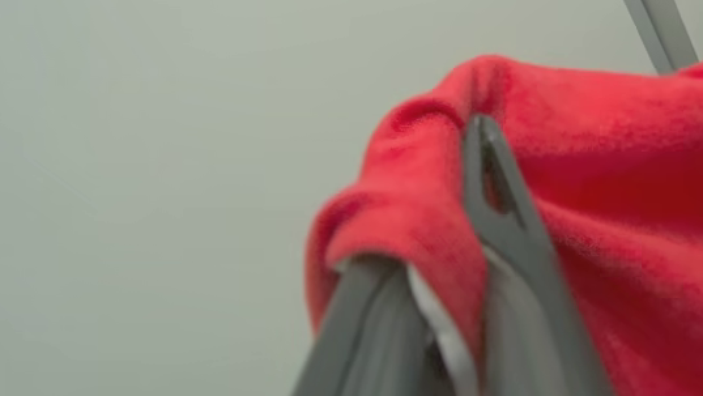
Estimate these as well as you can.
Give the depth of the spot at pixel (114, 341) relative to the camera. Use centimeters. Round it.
Around 56 cm.

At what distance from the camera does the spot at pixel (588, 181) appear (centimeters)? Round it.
Somewhere near 10 cm.

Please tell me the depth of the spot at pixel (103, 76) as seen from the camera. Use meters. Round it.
About 0.51 m.

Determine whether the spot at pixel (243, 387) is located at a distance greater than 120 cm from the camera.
no

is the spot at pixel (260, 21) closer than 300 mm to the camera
no

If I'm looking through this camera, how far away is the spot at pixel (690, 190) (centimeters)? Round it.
10 cm or so.

